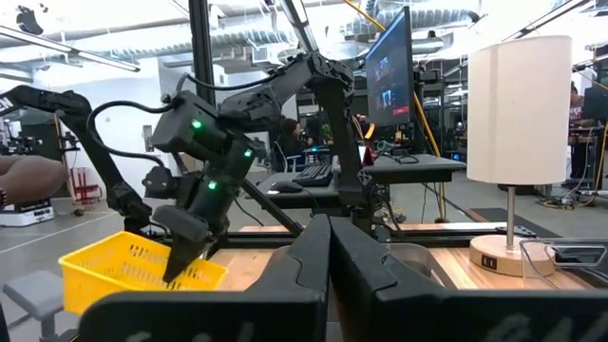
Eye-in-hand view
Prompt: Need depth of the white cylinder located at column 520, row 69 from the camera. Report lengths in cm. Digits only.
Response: 50.0

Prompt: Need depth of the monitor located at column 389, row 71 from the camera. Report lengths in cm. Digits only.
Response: 118.6

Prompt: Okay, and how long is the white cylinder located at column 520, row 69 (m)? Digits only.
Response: 0.238

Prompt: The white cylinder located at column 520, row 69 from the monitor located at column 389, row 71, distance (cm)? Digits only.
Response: 72.0

